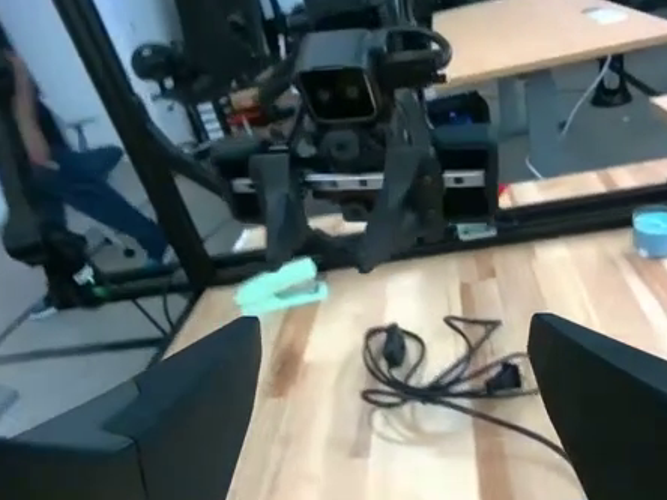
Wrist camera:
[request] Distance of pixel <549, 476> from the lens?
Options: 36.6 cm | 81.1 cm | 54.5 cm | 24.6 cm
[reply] 36.6 cm
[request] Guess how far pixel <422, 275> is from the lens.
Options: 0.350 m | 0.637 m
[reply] 0.637 m
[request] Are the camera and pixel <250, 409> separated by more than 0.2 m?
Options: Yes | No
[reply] No
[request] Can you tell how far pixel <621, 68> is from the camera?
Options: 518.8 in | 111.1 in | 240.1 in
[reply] 111.1 in
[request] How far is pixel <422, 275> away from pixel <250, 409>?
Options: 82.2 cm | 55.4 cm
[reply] 55.4 cm
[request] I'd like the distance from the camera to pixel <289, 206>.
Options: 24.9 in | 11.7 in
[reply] 11.7 in
